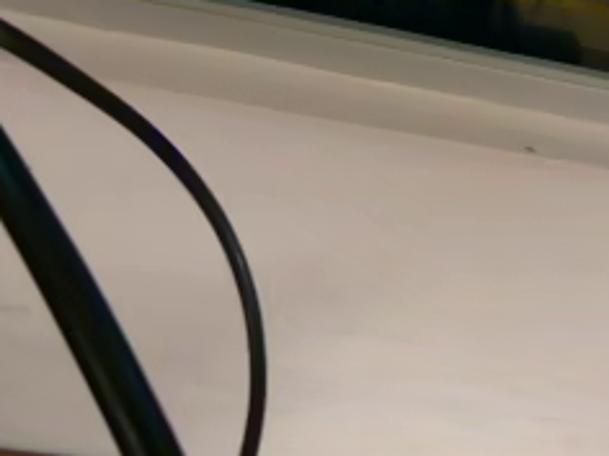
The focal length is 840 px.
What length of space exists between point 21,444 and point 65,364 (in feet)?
0.38

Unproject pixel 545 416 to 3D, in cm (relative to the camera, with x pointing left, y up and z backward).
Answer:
(-18.7, -14.7, -64.5)

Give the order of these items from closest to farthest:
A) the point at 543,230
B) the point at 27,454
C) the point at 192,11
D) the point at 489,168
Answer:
the point at 192,11 < the point at 489,168 < the point at 543,230 < the point at 27,454

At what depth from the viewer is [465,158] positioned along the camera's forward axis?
48.0cm

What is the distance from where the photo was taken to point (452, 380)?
0.61 m

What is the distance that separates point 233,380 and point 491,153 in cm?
25.3

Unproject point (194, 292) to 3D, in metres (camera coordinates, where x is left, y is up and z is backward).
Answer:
(0.072, -0.043, -0.545)

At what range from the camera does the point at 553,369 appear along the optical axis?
1.996 ft

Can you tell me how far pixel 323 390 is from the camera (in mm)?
618

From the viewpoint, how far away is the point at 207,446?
2.180ft

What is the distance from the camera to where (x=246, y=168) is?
481 mm

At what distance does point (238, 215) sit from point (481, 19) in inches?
7.05

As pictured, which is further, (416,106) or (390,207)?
(390,207)

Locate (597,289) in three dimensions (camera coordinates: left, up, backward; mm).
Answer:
(-191, -41, -553)

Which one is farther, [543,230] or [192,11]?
[543,230]

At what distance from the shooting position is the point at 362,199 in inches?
19.59

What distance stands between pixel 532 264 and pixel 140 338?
26.6cm

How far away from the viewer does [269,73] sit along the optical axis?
1.484 ft

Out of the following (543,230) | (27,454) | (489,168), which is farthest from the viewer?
(27,454)

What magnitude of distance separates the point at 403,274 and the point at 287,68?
0.16m

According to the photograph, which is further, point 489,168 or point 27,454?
point 27,454

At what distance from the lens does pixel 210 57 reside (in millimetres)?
445

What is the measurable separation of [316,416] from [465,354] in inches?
4.98
